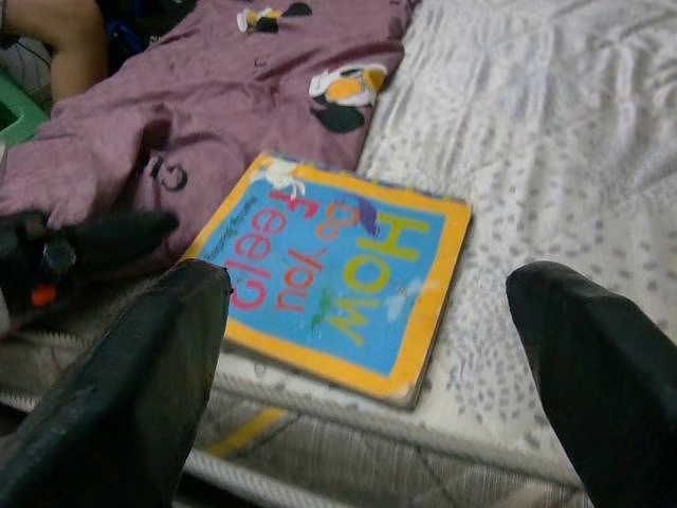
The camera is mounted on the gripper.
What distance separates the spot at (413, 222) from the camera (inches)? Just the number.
13

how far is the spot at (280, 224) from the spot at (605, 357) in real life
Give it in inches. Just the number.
11

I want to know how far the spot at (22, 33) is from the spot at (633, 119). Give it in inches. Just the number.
43

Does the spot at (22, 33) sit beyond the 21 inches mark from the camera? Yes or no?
Yes.

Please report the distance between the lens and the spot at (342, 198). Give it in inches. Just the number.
14

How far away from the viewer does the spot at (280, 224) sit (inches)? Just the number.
13

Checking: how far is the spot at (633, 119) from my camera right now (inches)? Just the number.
15

